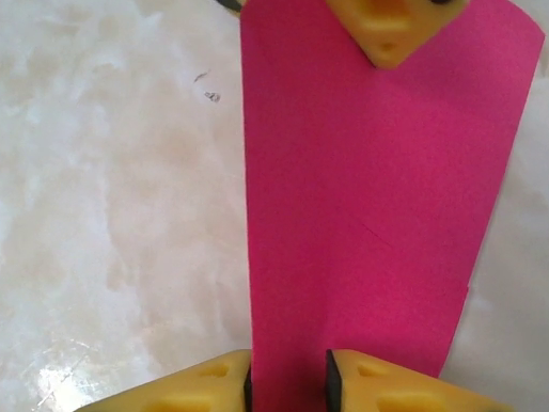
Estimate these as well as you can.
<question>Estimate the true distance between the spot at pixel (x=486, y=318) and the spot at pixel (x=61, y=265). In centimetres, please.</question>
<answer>Straight line: 12 cm.</answer>
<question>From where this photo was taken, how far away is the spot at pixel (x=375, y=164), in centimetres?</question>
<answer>Roughly 12 cm from the viewpoint.</answer>
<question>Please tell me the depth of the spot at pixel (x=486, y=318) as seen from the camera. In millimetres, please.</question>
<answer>Around 106 mm.</answer>
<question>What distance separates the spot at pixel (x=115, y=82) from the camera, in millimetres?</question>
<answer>Estimated at 149 mm.</answer>
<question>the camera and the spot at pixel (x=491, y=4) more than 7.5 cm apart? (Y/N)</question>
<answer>Y</answer>
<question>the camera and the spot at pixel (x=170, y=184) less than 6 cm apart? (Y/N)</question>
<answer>N</answer>
